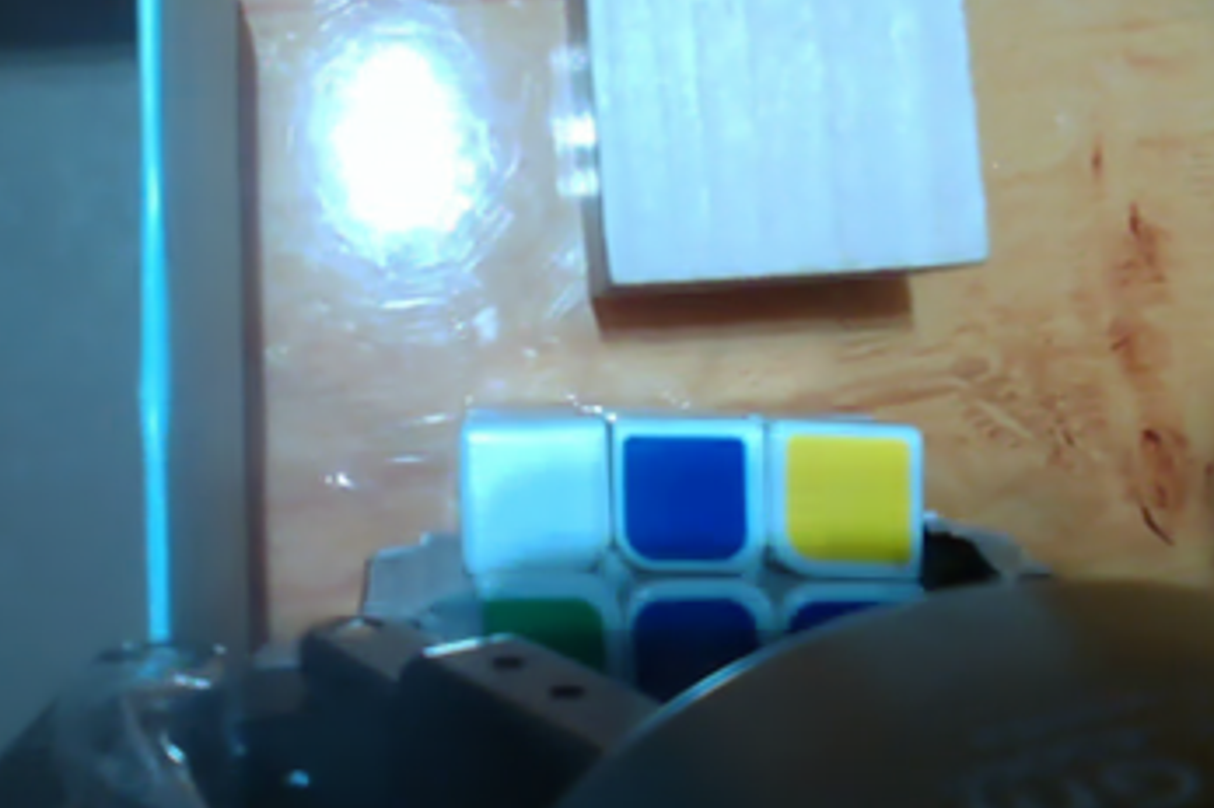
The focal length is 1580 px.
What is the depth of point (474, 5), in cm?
25.9
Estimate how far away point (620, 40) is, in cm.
20.8
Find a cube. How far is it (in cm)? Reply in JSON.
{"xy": [676, 526], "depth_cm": 17.3}
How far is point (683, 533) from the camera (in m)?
0.17
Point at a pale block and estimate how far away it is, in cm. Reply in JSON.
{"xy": [771, 8], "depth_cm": 20.7}
